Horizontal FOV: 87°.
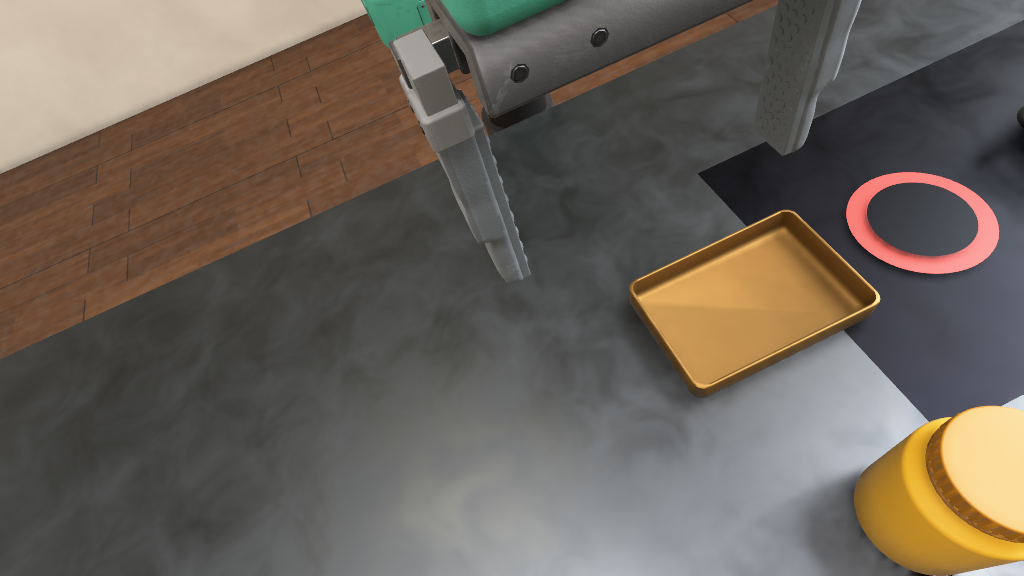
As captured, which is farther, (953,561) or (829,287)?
(829,287)

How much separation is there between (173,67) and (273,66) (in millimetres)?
424

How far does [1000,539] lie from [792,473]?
5.01 inches

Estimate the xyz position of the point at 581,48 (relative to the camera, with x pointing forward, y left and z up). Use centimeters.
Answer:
(12.7, -1.6, 5.6)

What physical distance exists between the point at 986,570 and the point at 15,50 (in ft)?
10.20

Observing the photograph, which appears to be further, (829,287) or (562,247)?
(562,247)

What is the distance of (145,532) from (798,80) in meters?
0.56

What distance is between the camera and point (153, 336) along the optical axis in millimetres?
576

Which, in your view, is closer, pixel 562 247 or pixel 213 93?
pixel 562 247

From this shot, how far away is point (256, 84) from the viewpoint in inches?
95.17

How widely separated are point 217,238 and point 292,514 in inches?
69.02

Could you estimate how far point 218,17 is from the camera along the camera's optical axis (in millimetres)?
2333

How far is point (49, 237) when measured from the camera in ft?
6.98

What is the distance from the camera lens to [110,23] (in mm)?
2202

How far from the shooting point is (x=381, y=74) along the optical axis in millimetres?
2257

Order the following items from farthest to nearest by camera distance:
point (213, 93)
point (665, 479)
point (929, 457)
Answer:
point (213, 93)
point (665, 479)
point (929, 457)

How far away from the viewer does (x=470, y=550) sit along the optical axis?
15.65 inches

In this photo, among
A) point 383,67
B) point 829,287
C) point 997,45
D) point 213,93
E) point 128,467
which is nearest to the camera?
point 829,287

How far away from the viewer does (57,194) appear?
2.28 meters

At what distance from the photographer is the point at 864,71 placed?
22.39 inches

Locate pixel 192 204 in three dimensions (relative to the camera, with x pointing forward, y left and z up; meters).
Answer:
(2.053, 1.212, 0.317)

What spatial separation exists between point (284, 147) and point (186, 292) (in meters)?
1.71

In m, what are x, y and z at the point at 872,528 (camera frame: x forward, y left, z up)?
(0.337, -0.225, -0.150)
